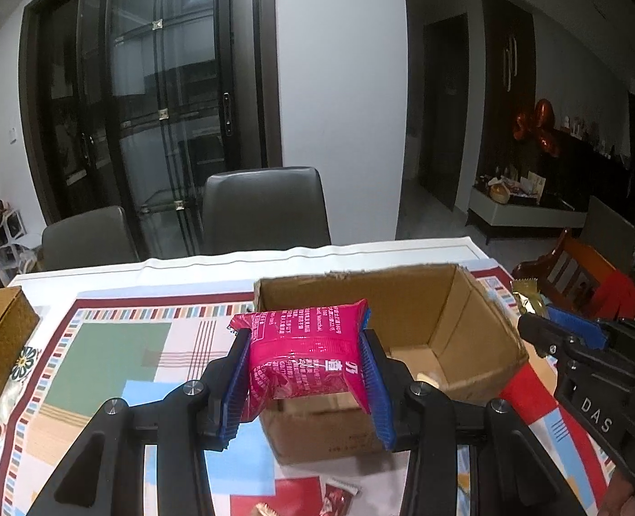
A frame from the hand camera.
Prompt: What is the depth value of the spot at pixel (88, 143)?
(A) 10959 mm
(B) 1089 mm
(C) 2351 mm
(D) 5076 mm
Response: (B) 1089 mm

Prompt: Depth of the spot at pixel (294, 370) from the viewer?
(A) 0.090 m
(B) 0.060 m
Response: (A) 0.090 m

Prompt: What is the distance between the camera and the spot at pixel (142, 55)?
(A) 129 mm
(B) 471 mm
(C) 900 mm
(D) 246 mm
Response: (C) 900 mm

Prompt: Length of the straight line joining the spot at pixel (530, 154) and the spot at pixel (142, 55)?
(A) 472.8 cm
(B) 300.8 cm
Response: (B) 300.8 cm

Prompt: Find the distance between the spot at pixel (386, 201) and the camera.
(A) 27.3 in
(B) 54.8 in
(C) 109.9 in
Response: (B) 54.8 in

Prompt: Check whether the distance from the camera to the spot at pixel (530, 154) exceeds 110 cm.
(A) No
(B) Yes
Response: (B) Yes

